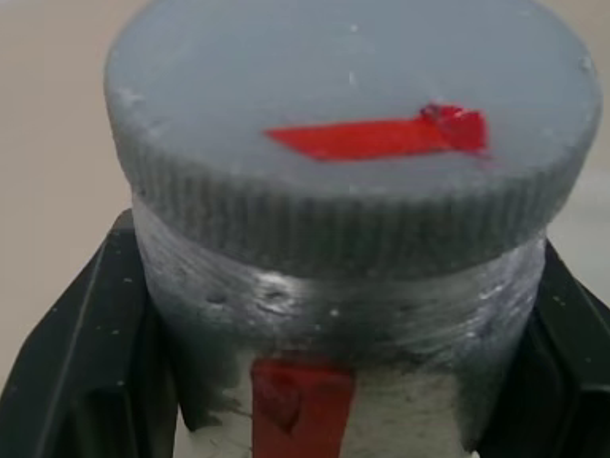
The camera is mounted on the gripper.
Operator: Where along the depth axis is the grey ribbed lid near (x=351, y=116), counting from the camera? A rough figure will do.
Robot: roughly 6 centimeters
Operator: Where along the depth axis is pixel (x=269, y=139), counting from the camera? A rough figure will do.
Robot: roughly 5 centimeters
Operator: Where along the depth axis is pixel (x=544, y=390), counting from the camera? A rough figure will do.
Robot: roughly 7 centimeters
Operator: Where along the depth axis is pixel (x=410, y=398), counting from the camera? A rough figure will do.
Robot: roughly 6 centimeters
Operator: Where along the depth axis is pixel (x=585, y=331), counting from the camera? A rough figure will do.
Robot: roughly 7 centimeters
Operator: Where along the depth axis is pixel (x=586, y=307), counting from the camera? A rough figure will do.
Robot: roughly 7 centimeters
